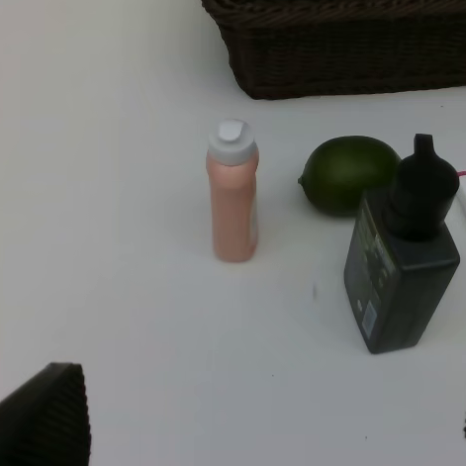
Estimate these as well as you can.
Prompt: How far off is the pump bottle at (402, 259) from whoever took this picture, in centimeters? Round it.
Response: 31 centimeters

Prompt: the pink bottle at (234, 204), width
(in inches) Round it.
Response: 1 inch

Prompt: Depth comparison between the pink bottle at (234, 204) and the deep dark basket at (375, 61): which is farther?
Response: the deep dark basket

